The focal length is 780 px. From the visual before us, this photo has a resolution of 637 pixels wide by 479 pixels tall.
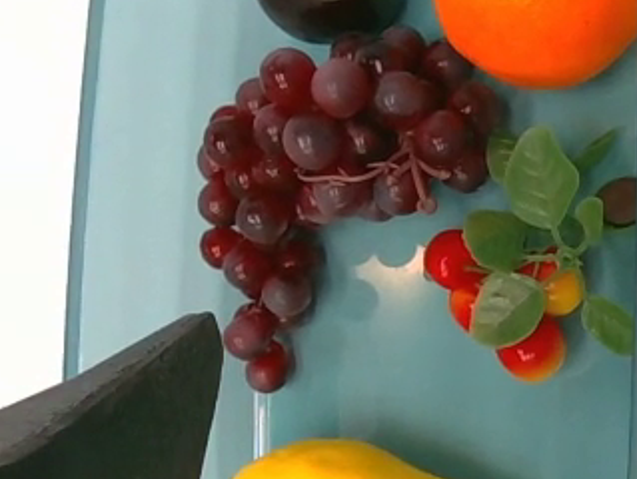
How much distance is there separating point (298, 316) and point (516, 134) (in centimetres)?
13.9

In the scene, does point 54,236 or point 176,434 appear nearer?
point 176,434

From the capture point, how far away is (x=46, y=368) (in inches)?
19.51

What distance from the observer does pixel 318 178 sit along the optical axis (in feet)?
0.952

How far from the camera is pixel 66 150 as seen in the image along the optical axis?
1.710 feet

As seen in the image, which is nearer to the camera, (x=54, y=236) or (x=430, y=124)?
(x=430, y=124)

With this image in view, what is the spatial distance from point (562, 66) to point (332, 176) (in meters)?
0.090

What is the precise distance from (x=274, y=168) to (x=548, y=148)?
4.25 inches

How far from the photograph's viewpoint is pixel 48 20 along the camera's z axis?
1.809 ft

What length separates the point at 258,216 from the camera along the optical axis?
1.043 ft

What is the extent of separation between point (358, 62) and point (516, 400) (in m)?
0.143

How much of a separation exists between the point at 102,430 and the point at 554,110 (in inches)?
9.43

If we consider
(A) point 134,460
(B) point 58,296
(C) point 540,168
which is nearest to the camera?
(A) point 134,460

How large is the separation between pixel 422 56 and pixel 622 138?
0.082 metres

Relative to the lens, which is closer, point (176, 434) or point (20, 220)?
point (176, 434)

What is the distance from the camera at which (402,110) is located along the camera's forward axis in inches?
11.12

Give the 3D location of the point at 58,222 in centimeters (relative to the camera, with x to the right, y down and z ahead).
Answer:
(-16.0, -1.3, 51.3)

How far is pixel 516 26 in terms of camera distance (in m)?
0.245

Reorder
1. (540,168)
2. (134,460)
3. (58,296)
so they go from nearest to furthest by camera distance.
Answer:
(134,460) → (540,168) → (58,296)

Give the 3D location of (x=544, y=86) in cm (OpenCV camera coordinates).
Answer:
(7.7, -5.5, 26.8)

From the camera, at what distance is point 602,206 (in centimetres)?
24.0

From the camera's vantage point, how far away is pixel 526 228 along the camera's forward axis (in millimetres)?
270

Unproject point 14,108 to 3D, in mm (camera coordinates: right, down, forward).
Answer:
(-201, -88, 559)
